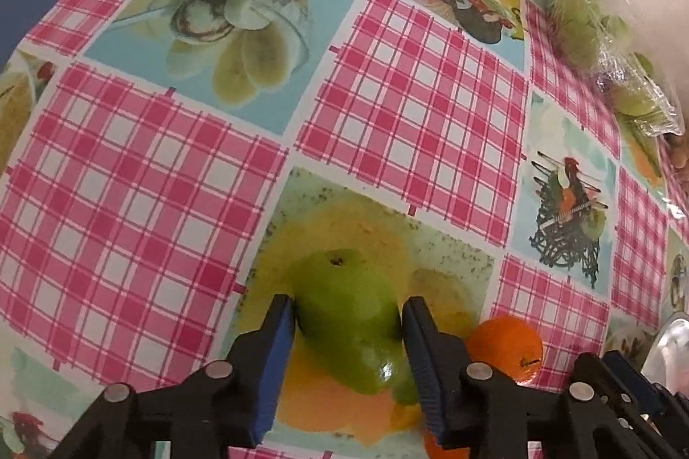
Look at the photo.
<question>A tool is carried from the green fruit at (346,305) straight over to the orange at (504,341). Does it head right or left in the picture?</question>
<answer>Right</answer>
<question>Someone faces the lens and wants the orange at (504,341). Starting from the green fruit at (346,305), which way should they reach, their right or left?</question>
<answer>Left</answer>
